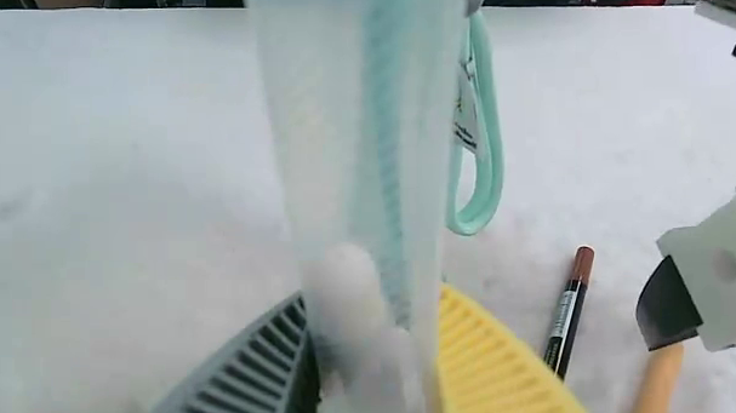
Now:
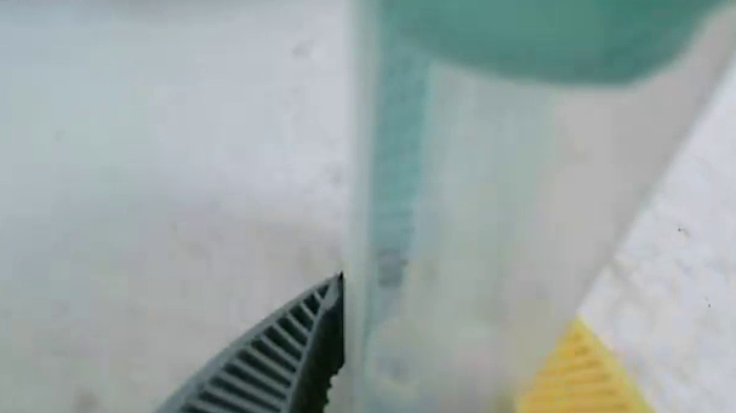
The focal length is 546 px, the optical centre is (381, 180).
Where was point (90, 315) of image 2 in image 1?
[139, 322]
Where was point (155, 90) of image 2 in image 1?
[226, 112]
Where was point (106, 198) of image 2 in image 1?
[168, 209]
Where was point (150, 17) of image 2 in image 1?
[229, 44]
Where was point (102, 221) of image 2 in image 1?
[162, 231]
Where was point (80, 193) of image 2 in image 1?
[145, 201]
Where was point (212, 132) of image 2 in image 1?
[275, 160]
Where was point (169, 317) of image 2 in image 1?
[214, 335]
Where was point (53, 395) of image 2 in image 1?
[95, 396]
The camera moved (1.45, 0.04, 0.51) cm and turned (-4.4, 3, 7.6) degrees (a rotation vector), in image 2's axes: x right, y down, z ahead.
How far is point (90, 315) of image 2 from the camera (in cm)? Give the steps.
Match in image 1: (139, 322)
Lens distortion: small
With the camera's turn undone = (139, 322) rotated by (4.4, -3, -7.6) degrees = (128, 314)
Disparity in x = 128 - 90 = 38 px
Pixels from centre = 128 - 381 = -253 px
Depth = (focal length × move right - pixels from centre × move ahead) / disparity = (546 × 1.45 - (-253) × 0.51) / 38 = (791.7 - (-129.03)) / 38 = 920.73 / 38 = 24.2 cm
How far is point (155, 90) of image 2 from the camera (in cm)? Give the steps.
Match in image 1: (226, 112)
Lens distortion: small
With the camera's turn undone = (226, 112) rotated by (4.4, -3, -7.6) degrees = (182, 91)
Disparity in x = 182 - 155 = 27 px
Pixels from centre = 182 - 381 = -199 px
Depth = (focal length × move right - pixels from centre × move ahead) / disparity = (546 × 1.45 - (-199) × 0.51) / 27 = (791.7 - (-101.49)) / 27 = 893.19 / 27 = 33.1 cm
